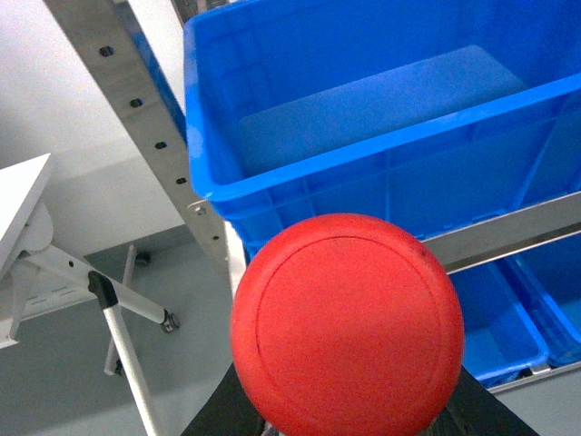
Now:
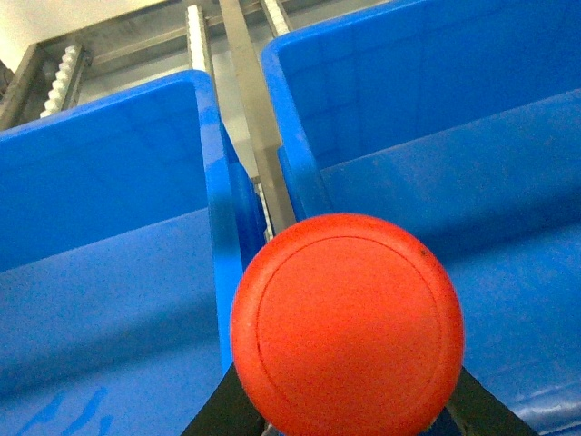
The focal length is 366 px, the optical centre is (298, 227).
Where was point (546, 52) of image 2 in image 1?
[395, 28]
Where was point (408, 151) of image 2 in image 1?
[307, 102]
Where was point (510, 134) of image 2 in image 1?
[380, 88]
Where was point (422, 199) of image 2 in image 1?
[312, 133]
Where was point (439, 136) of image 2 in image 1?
[331, 92]
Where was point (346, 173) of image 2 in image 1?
[262, 118]
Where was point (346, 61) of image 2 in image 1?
[246, 32]
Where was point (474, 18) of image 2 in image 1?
[331, 2]
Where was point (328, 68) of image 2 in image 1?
[234, 37]
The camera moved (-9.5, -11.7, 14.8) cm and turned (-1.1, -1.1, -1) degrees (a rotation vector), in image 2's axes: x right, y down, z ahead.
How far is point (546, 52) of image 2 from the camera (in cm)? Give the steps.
In image 1: (395, 28)
Lens distortion: small
Corrected for the turn = (395, 28) rotated by (1.1, 1.1, 1) degrees = (407, 20)
Parallax in x = 407 - 546 = -139 px
Pixels from centre = 407 - 298 = 109 px
Depth = (focal length * move right - pixels from centre * move ahead) / parallax = (366 * (-9.5) - 109 * 14.8) / (-139) = (-3477 - 1613.2) / (-139) = -5090.2 / (-139) = 36.6 cm
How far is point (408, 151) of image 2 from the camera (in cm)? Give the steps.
In image 1: (307, 102)
Lens distortion: small
Corrected for the turn = (307, 102) rotated by (1.1, 1.1, 1) degrees = (316, 94)
Parallax in x = 316 - 408 = -92 px
Pixels from centre = 316 - 298 = 18 px
Depth = (focal length * move right - pixels from centre * move ahead) / parallax = (366 * (-9.5) - 18 * 14.8) / (-92) = (-3477 - 266.4) / (-92) = -3743.4 / (-92) = 40.7 cm
